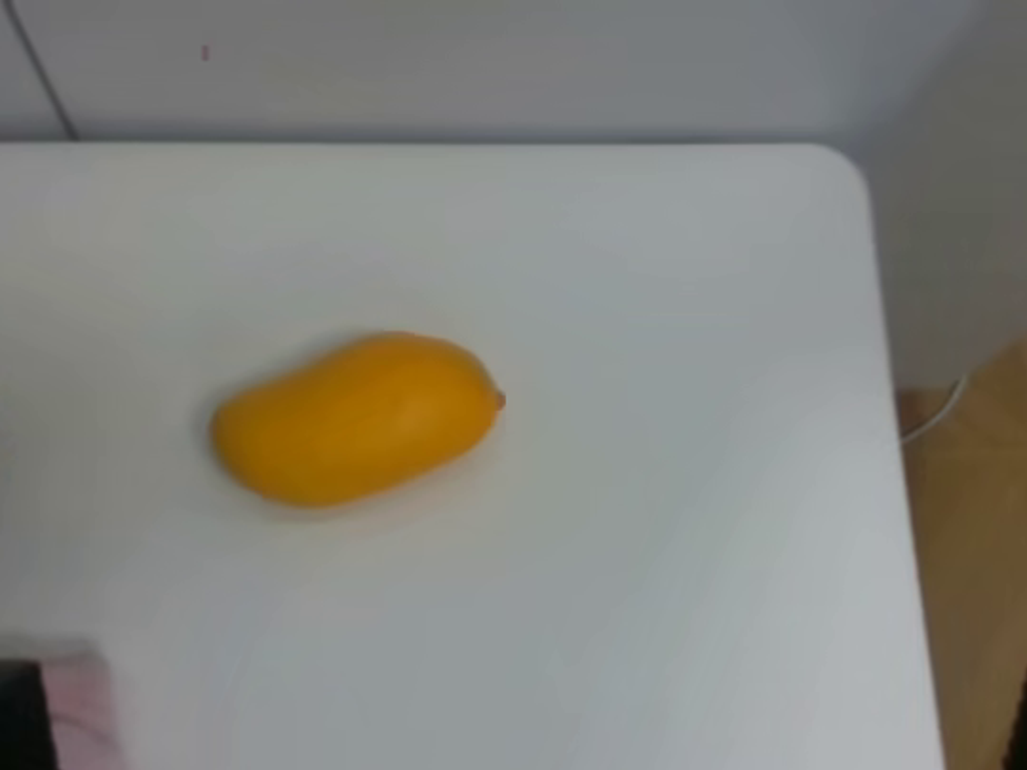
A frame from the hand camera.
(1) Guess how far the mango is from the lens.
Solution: The depth is 47.8 cm.
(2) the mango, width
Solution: The mango: about 6.3 cm.
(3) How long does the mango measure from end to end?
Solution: Somewhere around 11.5 cm.
